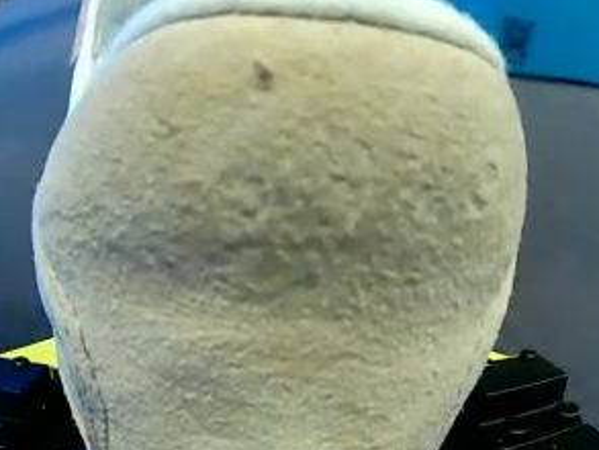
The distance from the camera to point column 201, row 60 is 4.4 centimetres.
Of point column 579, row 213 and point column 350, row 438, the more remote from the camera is point column 579, row 213.
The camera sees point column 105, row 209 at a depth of 4.8 centimetres.
